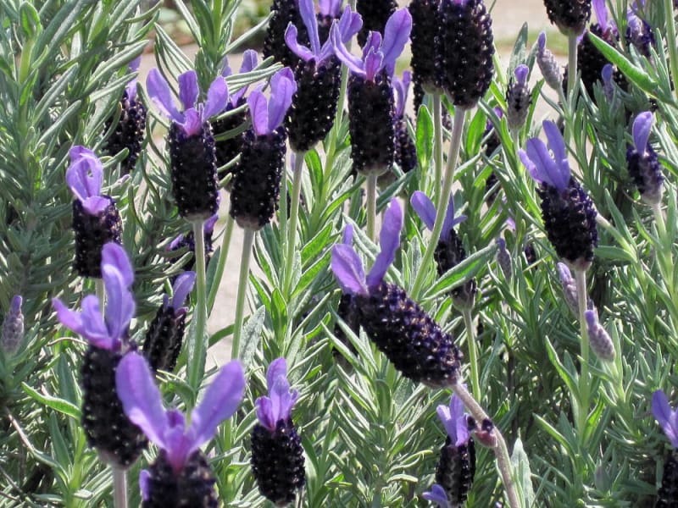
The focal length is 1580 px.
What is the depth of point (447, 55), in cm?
43.0
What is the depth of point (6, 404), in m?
0.480
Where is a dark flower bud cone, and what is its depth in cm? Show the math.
Position in the image: (107, 411)
Edge pixels: (90, 345), (122, 467)
Apparent size = √((122 − 90)² + (467 − 345)²) = 126 px
True size ≈ 2.7 cm
Distance from the camera = focal length × true size ÷ apparent size = 1580 × 2.7 ÷ 126 = 33.9 cm
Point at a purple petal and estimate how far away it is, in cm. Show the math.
Position in the image: (141, 398)
Edge pixels: (125, 355), (163, 449)
Apparent size = √((163 − 125)² + (449 − 355)²) = 101 px
True size ≈ 1.9 cm
Distance from the camera = focal length × true size ÷ apparent size = 1580 × 1.9 ÷ 101 = 29.7 cm
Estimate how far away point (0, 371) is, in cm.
46.5
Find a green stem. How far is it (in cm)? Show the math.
Position in the image: (441, 201)
Edge pixels: (416, 299), (464, 109)
Apparent size = √((464 − 416)² + (299 − 109)²) = 196 px
True size ≈ 5.3 cm
Distance from the camera = focal length × true size ÷ apparent size = 1580 × 5.3 ÷ 196 = 42.7 cm
